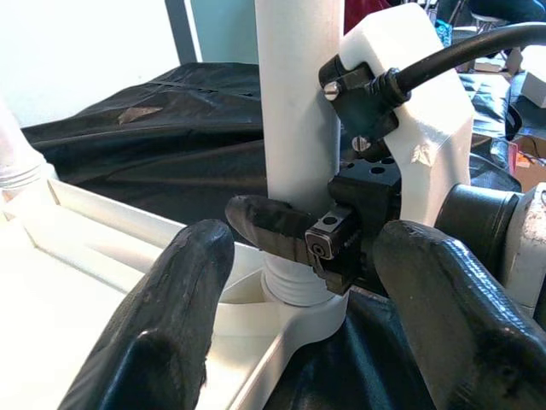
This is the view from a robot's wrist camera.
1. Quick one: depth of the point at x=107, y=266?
25.2 cm.
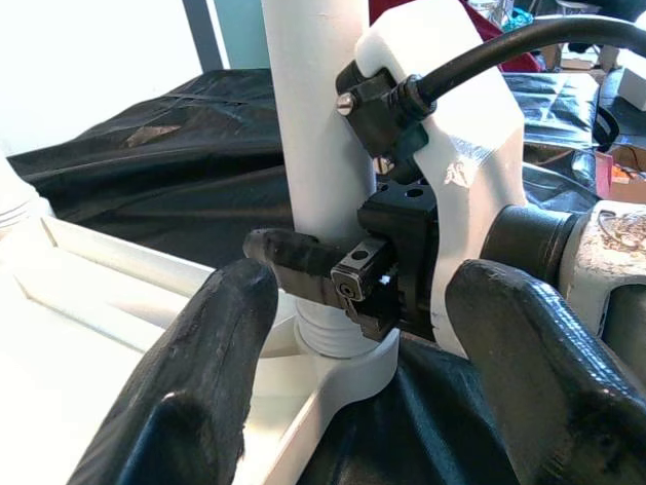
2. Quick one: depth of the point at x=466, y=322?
9.6 cm.
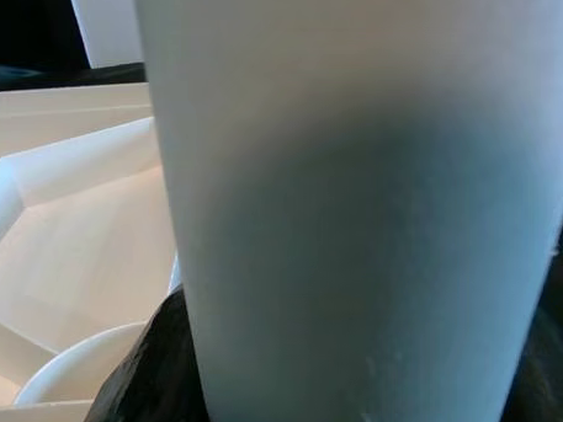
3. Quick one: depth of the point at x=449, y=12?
4.0 cm.
